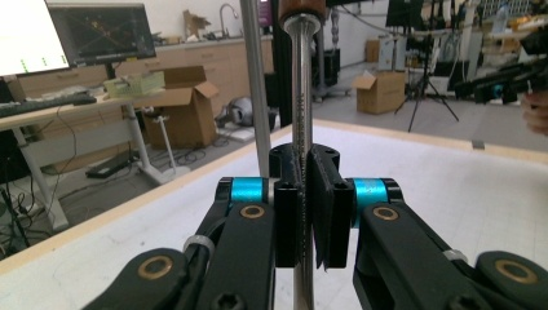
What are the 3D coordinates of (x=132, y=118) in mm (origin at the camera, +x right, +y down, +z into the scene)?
(-925, -241, 1824)

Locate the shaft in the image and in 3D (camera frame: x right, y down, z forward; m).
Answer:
(300, 97), at (0.009, -0.020, 0.097)

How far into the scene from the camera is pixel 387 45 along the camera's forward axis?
378.7cm

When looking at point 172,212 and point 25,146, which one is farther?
point 25,146

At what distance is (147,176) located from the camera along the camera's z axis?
1.997 m

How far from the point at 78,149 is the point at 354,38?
14.988ft

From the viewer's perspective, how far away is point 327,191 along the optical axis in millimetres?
79

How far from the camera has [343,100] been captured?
3.458 m

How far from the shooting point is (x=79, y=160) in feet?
7.340

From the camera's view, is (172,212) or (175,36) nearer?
(172,212)

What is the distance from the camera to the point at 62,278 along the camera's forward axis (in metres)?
0.327

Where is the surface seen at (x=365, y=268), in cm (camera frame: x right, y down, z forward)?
(2.4, 2.9, 7.3)

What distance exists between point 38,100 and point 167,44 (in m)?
1.567

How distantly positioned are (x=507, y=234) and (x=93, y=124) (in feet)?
8.644

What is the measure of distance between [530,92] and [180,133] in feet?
7.484

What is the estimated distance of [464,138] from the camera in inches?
82.07

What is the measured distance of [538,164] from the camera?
0.476 metres

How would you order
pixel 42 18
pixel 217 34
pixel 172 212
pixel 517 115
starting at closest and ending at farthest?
pixel 172 212
pixel 42 18
pixel 517 115
pixel 217 34
